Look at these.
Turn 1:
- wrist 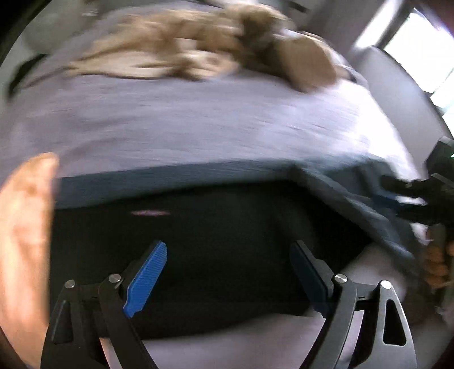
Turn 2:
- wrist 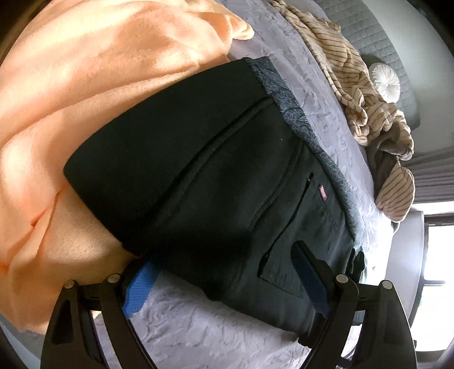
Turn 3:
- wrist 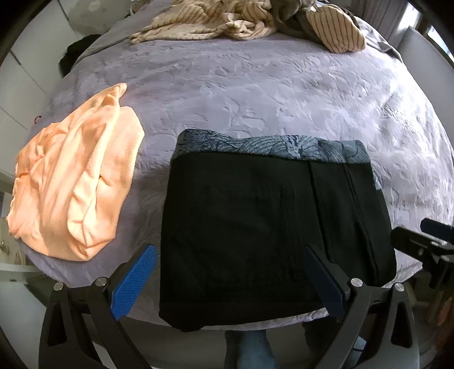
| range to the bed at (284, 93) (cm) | 27.9 |
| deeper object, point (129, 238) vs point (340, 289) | point (129, 238) |
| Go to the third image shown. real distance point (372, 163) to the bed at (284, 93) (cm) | 20.2 |
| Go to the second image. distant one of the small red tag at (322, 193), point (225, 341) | small red tag at (322, 193) |
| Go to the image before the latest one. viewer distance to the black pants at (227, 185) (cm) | 10.5 |
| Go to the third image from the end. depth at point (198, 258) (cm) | 15.7 |
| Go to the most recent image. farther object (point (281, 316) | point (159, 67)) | point (159, 67) |
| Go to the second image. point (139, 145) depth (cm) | 7.9 |
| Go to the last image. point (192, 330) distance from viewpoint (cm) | 12.8 |
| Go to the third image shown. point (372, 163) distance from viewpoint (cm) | 22.4 |
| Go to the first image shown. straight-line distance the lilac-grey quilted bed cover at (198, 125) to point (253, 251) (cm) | 18.7 |
